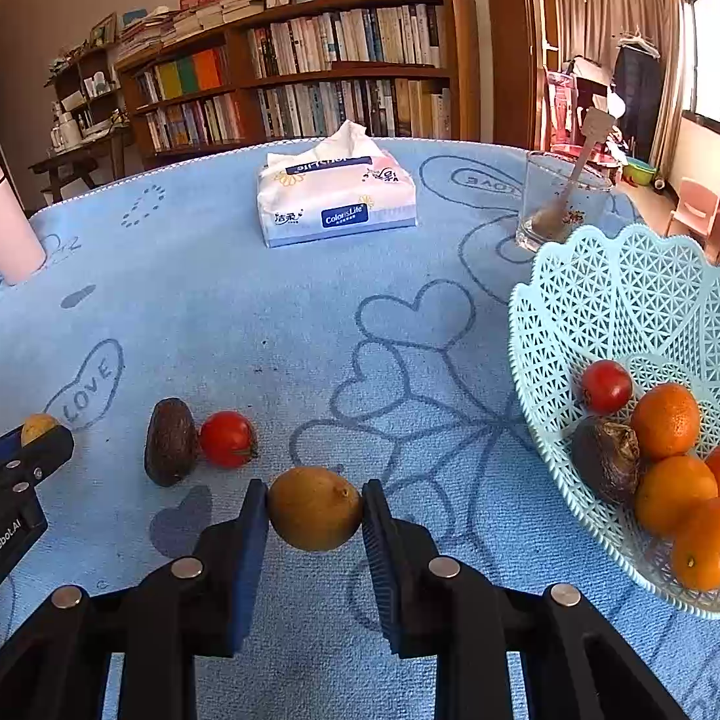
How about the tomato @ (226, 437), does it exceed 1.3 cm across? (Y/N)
Y
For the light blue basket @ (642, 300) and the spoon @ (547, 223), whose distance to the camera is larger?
spoon
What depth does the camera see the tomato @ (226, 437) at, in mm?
175
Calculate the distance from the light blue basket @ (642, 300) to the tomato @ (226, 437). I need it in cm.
25.3
